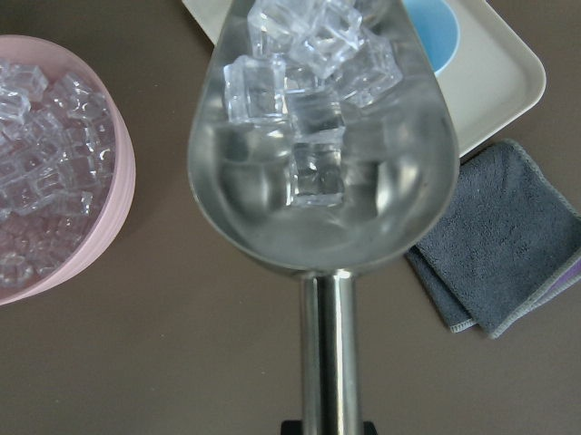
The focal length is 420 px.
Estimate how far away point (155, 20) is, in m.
0.411
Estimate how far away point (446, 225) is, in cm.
34.4
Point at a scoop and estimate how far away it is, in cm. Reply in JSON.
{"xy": [400, 149], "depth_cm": 16.8}
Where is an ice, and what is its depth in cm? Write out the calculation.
Pixel: (257, 90)
Edge pixels: (225, 89), (283, 89)
Apparent span = 283 - 225 = 58 px
True span ~ 2.4 cm
Depth = focal length * true span / apparent span = 420 * 2.4 / 58 = 17.4 cm
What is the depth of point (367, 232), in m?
0.149
